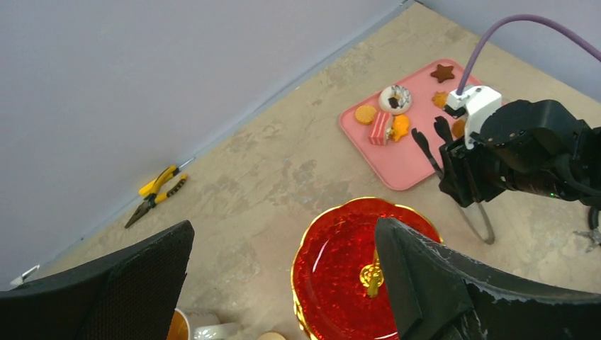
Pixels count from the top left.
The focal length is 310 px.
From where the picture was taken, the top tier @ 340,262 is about 0.323 m away.
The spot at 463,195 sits 0.433 m from the camera.
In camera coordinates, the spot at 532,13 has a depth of 0.638 m.
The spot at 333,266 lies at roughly 0.322 m from the camera.
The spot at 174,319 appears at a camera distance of 0.518 m.
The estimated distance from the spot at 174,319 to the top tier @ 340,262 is 0.362 m.
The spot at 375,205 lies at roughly 0.326 m from the camera.
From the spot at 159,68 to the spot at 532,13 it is 0.763 m.
